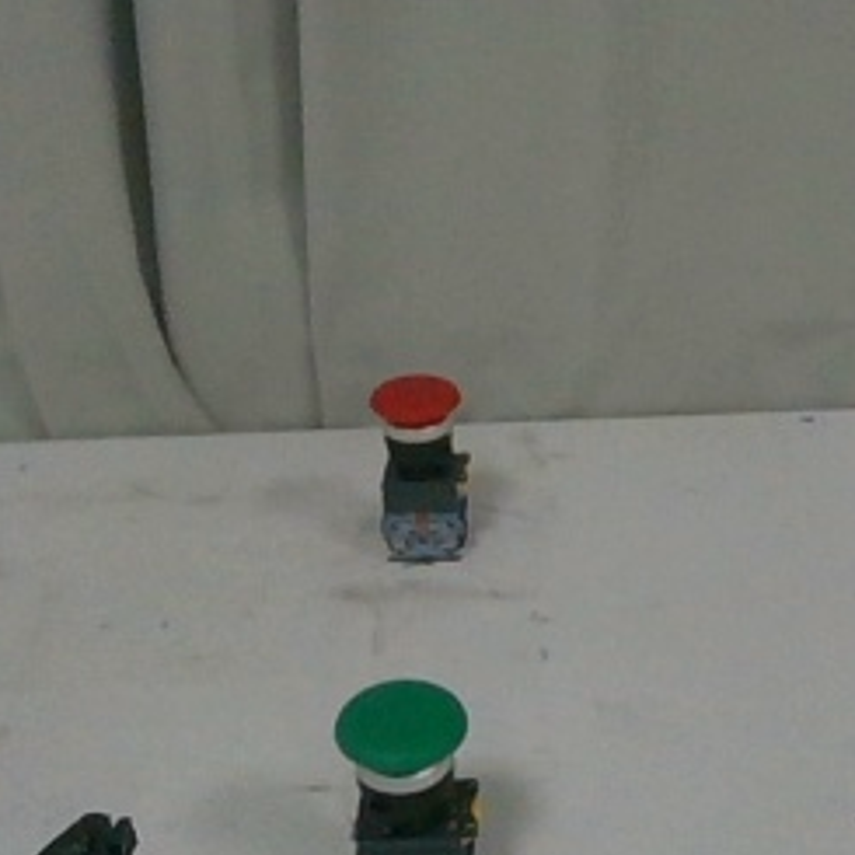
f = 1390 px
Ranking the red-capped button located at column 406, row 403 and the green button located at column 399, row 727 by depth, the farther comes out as the red-capped button.
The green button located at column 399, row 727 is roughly 0.037 m across.
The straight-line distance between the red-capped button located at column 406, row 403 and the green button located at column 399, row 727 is 0.213 m.
